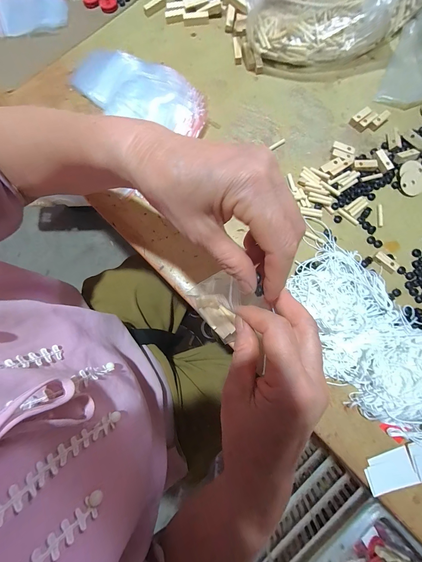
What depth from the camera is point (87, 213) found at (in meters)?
1.196

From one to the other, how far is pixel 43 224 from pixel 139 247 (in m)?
1.139

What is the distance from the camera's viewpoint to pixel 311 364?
16.4 cm

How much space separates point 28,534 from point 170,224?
301 mm

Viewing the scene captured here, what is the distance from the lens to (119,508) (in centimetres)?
20.9

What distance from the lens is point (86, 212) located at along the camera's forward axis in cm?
119.2

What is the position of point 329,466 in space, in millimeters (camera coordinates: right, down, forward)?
(218, 342, 446)

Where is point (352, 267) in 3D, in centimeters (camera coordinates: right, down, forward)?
(16.9, -1.7, 29.0)

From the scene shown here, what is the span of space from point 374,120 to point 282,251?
0.342 metres

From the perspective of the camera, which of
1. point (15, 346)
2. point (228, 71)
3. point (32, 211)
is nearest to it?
point (15, 346)

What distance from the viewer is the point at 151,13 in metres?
0.400

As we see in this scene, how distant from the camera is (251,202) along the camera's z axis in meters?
0.132

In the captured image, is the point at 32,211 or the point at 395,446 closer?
the point at 395,446

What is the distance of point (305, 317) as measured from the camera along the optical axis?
181mm

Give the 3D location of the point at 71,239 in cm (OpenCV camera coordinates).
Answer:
(-64.5, -19.0, 111.8)

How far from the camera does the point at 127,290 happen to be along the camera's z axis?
0.437 m

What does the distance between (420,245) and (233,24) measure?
1.441 ft

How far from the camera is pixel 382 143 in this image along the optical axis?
0.342 m

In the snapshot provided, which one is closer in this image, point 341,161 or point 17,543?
point 17,543

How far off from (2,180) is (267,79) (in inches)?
15.19

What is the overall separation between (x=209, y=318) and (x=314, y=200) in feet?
0.697

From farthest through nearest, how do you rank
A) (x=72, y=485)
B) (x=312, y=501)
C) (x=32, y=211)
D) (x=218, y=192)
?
1. (x=32, y=211)
2. (x=312, y=501)
3. (x=72, y=485)
4. (x=218, y=192)

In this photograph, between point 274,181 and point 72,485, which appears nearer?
point 274,181
